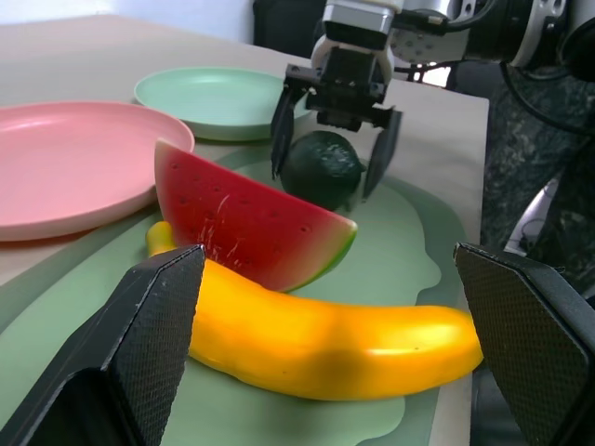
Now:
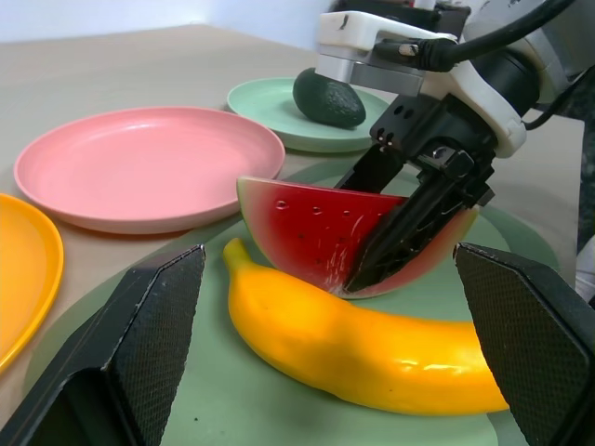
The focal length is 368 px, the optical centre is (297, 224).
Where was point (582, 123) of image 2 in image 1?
[487, 101]
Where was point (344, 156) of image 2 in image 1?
[255, 144]
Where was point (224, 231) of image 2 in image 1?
[130, 227]
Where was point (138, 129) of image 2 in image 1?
[33, 128]
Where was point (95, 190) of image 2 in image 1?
out of view
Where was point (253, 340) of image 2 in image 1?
hidden
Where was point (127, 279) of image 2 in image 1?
on the gripper
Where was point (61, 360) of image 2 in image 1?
on the gripper
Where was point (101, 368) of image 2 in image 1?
on the gripper
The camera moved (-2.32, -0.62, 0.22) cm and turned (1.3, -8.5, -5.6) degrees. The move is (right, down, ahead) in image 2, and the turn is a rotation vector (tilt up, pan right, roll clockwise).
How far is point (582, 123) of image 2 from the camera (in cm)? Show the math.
Match in image 1: (487, 101)
Lens distortion: small
Without the rotation = (487, 101) rotated by (-1.3, 8.5, 5.6) degrees = (573, 122)
Shift in x = 573 - 582 = -9 px, too small to triangulate
Depth ≈ 56.4 cm
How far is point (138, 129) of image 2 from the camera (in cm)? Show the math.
Match in image 1: (33, 128)
Lens distortion: too large to triangulate
Depth ≈ 35.4 cm
